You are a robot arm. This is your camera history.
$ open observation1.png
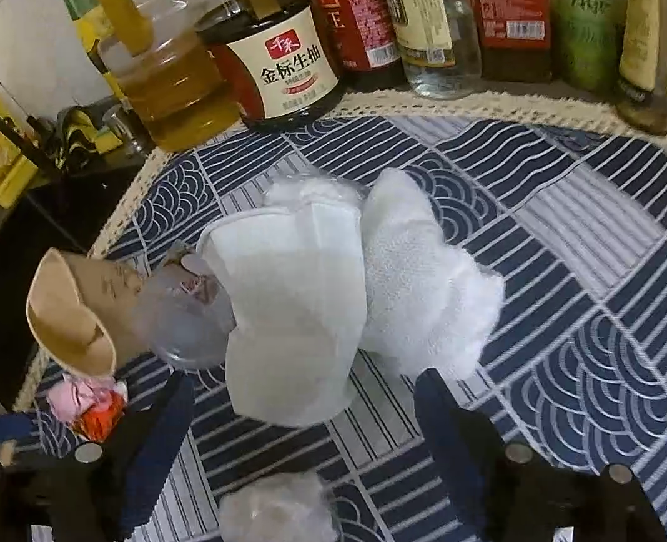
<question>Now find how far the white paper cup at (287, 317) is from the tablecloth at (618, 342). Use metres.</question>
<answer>~0.159m</answer>
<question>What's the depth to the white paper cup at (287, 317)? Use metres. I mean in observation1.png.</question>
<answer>~0.143m</answer>
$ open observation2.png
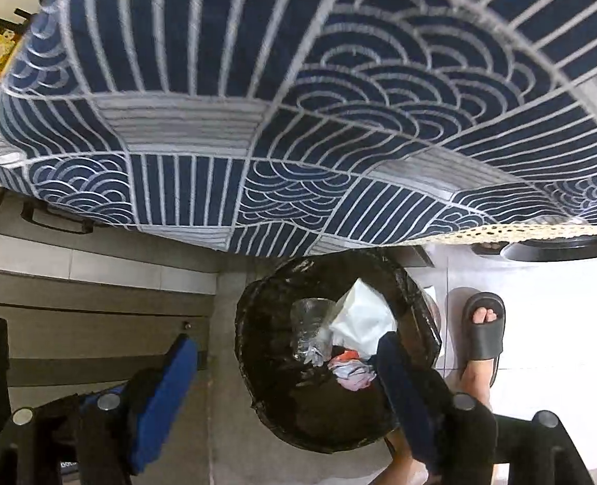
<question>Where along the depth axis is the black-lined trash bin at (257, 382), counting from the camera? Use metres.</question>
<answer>~0.381m</answer>
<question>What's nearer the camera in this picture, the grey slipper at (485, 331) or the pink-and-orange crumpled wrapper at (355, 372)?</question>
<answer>the pink-and-orange crumpled wrapper</answer>
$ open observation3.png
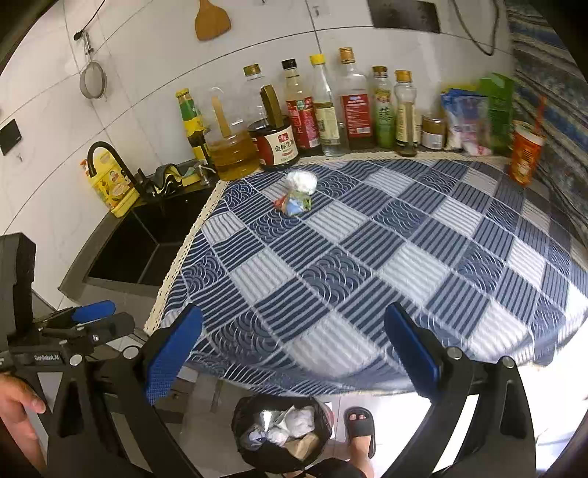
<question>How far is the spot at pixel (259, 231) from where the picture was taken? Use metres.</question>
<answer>~0.387m</answer>
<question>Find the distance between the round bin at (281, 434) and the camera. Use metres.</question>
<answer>~0.438m</answer>
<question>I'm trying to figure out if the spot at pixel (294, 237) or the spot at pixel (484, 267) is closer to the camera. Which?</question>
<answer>the spot at pixel (484, 267)</answer>
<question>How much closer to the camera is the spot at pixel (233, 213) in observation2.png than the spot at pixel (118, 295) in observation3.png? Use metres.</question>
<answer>0.141m</answer>
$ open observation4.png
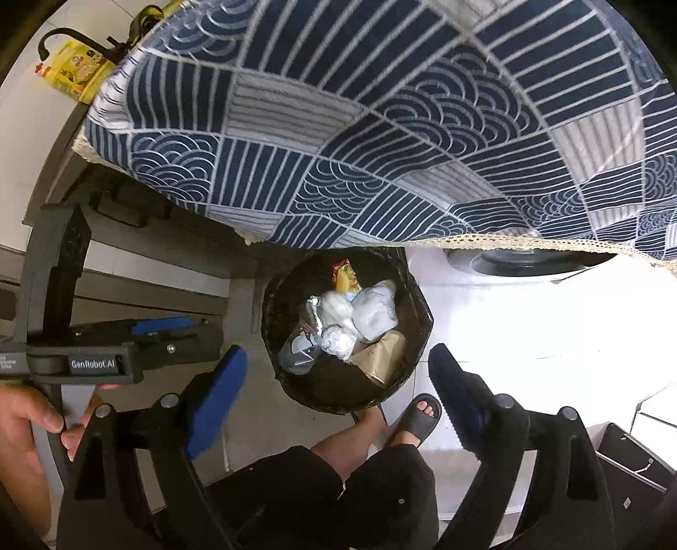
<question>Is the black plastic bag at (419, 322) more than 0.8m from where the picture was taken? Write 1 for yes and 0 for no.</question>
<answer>0</answer>
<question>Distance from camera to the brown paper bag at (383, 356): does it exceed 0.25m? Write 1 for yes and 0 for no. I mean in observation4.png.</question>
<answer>1</answer>
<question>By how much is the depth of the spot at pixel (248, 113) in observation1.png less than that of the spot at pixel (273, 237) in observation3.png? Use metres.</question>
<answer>0.057m</answer>
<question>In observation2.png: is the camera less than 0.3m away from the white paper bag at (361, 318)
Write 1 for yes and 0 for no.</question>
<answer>0</answer>
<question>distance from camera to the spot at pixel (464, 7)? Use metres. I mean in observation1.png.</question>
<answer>~0.222m</answer>
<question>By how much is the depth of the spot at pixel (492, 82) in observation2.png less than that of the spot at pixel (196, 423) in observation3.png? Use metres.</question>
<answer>0.754m</answer>
